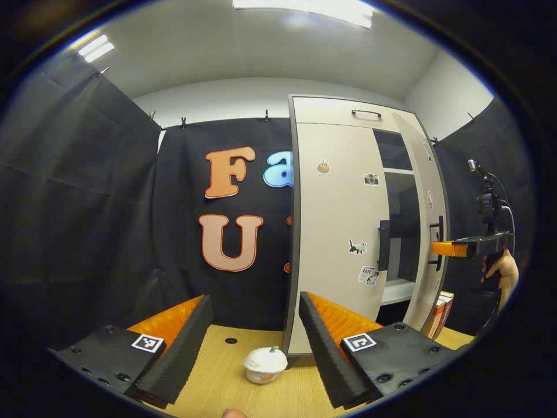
Find out if the beige double-door shoe cabinet at pixel [347, 112] is farther than 900 mm from the camera
Return a boolean.
false

How far from the camera would you say the black handle at pixel [383, 252] is?
417 mm

How much distance separates the camera from the spot at [387, 114]?
547 mm

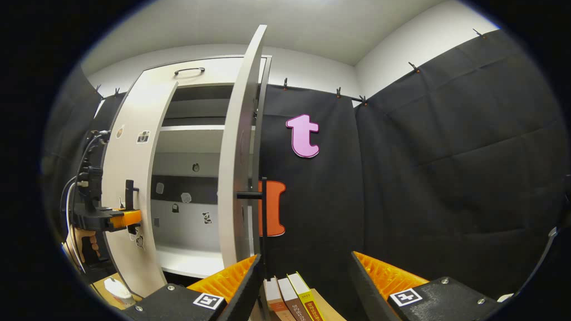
Find out if the spot at [262, 58] is farther than 1000 mm from the camera
Return a boolean.
false

How far from the camera would you say the spot at [307, 262] is?
866 mm

How much distance separates the camera from the spot at [341, 133]?
1208 mm

